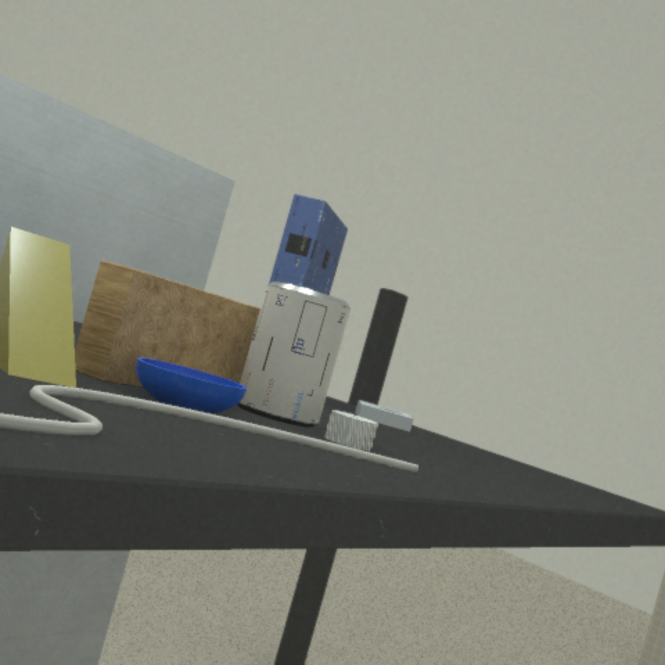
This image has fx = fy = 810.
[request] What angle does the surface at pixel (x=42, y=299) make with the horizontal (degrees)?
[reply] 44 deg.
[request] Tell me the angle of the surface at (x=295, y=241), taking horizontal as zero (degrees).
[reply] 90 deg.
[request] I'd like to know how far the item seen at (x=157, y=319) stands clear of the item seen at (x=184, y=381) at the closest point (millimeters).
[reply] 17 mm.
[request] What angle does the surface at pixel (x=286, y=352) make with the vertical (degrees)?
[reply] 0 deg.
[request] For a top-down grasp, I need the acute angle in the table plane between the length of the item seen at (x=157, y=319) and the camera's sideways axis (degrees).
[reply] 57 deg.
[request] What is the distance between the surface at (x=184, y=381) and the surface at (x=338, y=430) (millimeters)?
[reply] 144 mm.
